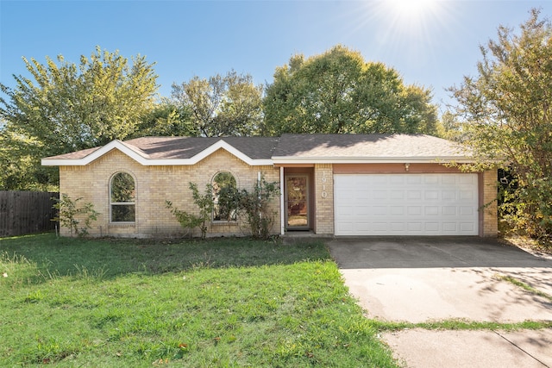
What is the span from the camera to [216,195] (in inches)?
396

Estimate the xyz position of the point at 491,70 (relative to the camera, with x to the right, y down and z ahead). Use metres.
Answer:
(7.85, -4.15, 10.16)

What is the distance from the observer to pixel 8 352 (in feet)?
10.3

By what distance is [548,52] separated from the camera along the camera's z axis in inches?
294

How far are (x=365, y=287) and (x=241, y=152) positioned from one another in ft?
22.3

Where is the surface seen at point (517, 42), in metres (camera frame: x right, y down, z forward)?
(7.13, -4.17, 8.22)

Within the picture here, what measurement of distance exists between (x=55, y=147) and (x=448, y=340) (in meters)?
20.2

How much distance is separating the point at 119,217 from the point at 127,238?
2.97 ft

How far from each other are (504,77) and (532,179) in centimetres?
293

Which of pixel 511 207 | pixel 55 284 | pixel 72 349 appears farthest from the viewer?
pixel 511 207

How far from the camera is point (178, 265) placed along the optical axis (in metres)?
6.42

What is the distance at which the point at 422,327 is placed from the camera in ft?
12.2

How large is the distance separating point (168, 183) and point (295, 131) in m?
12.6

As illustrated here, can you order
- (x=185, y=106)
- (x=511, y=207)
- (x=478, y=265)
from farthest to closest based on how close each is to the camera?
(x=185, y=106) > (x=511, y=207) > (x=478, y=265)

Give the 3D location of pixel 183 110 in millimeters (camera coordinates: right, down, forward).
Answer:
(-7770, -6144, 23359)

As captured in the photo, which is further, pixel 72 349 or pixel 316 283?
pixel 316 283

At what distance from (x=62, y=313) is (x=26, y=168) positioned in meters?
22.7

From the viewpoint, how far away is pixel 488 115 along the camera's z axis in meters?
8.48

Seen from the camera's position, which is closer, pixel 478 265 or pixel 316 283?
pixel 316 283

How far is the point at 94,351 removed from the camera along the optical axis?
315 cm

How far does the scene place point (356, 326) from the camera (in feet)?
11.7

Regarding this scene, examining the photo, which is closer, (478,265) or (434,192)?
(478,265)

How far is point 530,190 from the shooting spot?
7.61 metres
